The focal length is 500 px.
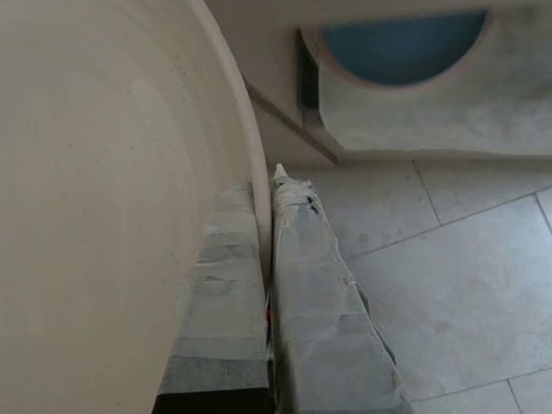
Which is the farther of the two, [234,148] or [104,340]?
[104,340]

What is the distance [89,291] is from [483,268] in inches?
39.70

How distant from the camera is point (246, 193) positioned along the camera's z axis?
0.129 meters

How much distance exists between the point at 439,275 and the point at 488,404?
0.888 ft

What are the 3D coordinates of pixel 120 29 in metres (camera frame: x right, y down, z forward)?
(-0.051, -0.058, 0.159)

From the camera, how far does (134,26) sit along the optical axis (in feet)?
0.512

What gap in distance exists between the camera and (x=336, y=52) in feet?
2.088

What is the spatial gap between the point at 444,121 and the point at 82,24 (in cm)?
58.0

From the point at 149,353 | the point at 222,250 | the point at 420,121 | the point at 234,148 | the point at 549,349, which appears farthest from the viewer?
the point at 549,349

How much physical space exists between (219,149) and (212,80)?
0.067ft

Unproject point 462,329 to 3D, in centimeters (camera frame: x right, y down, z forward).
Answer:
(37.7, 25.2, 105.8)

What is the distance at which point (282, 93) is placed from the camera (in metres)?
0.606

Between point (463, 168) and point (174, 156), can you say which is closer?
point (174, 156)

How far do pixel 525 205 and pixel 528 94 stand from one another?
1.580 feet

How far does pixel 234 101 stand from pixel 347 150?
0.804 m

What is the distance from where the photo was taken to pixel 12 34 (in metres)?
0.168

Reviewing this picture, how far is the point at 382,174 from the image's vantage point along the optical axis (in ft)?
3.656

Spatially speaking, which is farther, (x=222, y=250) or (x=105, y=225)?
(x=105, y=225)

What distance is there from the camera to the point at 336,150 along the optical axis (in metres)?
0.915

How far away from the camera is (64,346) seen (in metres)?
0.175

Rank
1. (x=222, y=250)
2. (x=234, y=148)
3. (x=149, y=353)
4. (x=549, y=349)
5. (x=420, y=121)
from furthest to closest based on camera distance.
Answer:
(x=549, y=349) → (x=420, y=121) → (x=149, y=353) → (x=234, y=148) → (x=222, y=250)

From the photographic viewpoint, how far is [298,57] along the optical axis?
676 millimetres

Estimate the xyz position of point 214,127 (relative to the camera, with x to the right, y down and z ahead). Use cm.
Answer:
(-1.9, -2.4, 15.1)
